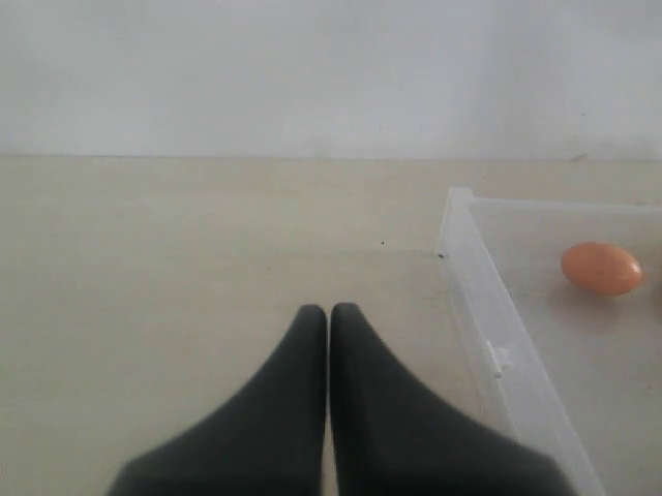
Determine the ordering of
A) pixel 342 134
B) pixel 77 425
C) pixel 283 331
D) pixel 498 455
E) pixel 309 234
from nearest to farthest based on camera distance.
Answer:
pixel 498 455
pixel 77 425
pixel 283 331
pixel 309 234
pixel 342 134

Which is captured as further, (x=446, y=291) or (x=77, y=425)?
(x=446, y=291)

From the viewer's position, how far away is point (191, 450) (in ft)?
0.195

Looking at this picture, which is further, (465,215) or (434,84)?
(434,84)

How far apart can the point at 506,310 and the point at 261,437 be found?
319 millimetres

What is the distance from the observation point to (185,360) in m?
0.370

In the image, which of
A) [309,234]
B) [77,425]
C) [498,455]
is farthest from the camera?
[309,234]

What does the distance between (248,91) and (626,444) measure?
51.8 cm

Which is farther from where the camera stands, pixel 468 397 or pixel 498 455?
pixel 468 397

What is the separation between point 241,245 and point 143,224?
10.8 cm

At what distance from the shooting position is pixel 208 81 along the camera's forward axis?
0.621m

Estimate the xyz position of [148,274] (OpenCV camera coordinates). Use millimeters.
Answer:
(-161, 44, 453)

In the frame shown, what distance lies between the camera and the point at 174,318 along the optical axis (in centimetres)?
40.7

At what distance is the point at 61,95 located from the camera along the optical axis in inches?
24.54

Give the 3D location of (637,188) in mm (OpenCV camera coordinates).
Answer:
(389, -46, 649)

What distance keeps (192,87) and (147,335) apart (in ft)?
1.134

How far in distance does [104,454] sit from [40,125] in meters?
0.483

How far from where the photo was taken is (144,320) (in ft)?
1.322

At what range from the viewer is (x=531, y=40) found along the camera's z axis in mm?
611

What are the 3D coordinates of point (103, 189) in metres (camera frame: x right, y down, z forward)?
(-0.257, -0.040, 0.583)

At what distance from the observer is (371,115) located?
0.655m

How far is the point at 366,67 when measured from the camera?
62.0cm

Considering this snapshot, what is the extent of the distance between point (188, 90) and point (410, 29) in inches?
10.85
